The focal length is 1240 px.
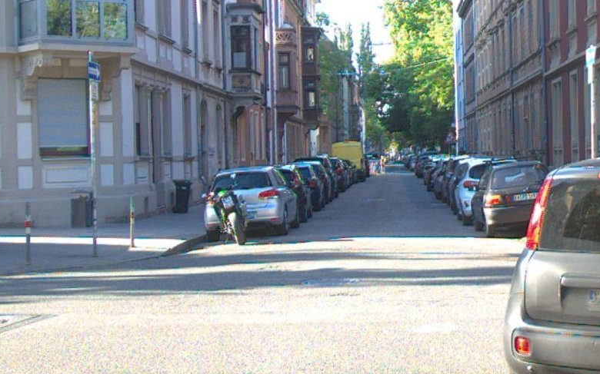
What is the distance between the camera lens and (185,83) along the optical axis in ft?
131

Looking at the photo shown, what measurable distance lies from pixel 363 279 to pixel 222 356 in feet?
18.8

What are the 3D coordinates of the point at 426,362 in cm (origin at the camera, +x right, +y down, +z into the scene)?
(93, 123, 910)

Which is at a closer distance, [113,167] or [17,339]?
[17,339]

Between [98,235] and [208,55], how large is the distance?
1971 cm

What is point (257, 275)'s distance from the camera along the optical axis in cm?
1664

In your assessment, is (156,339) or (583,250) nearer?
(583,250)

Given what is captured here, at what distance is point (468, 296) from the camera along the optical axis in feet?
42.7

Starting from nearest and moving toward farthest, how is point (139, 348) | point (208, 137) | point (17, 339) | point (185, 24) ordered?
point (139, 348)
point (17, 339)
point (185, 24)
point (208, 137)

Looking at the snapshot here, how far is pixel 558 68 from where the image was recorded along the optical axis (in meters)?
39.1

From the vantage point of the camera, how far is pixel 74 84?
30.4 meters

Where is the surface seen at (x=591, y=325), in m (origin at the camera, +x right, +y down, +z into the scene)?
(1.66, 0.76, 7.00)

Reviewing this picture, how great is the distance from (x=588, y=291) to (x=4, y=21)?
79.3 ft

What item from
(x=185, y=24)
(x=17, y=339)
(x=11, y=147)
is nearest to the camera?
(x=17, y=339)

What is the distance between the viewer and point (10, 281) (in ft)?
57.5

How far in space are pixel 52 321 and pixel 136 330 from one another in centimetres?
132

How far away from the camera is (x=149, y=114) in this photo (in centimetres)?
3427

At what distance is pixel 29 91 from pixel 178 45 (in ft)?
33.2

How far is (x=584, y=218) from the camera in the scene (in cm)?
703

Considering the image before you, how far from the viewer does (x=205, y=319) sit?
11.8 m

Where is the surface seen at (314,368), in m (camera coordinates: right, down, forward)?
(0.11, 1.24, 8.99)

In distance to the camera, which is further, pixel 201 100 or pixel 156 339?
pixel 201 100

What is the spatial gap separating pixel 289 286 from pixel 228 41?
36.2 meters
